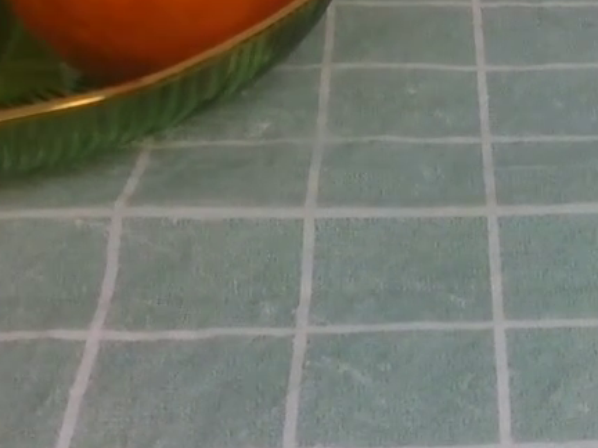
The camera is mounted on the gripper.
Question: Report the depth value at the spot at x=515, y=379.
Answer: ~28.0 cm.

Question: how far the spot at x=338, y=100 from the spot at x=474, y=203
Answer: ~6.4 cm.

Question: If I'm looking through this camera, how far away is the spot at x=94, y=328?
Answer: ~30.8 cm.

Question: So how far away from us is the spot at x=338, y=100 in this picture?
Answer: ~37.8 cm.

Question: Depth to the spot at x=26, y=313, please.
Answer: ~31.5 cm.

